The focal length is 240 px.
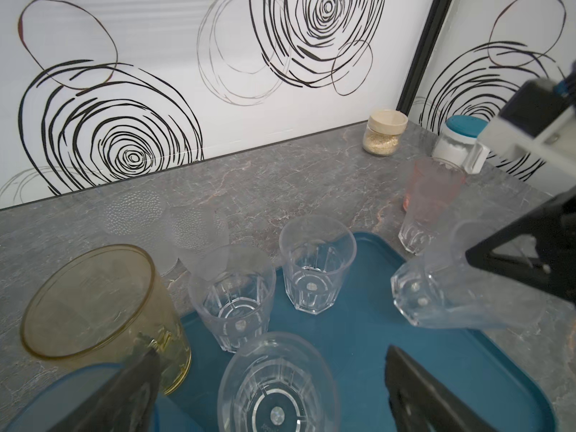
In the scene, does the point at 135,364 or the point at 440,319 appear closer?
the point at 135,364

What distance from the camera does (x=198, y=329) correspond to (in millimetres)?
283

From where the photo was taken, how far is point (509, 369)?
27.2 cm

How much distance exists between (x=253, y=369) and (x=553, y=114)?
0.28m

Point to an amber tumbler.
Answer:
[98,299]

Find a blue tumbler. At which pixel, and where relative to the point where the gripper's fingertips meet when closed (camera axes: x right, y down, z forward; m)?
(79,377), offset (-0.109, 0.031, 0.032)

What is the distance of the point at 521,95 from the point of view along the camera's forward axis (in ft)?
0.60

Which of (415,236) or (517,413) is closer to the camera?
(517,413)

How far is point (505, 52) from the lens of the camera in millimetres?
553

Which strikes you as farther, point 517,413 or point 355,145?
point 355,145

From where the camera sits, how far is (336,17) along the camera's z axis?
0.54 metres

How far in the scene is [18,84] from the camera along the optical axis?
368mm

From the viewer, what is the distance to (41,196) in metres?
0.46

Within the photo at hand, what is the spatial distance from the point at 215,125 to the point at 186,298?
0.38m

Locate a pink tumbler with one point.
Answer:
(431,187)

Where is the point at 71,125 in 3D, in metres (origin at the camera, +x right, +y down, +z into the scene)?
(-0.403, -0.157, 0.427)

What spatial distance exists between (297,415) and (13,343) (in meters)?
0.34

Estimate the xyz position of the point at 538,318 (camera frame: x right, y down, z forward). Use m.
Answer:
(0.311, 0.120, 0.320)

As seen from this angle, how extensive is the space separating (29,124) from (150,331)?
1.580ft

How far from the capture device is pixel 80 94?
16.14 inches
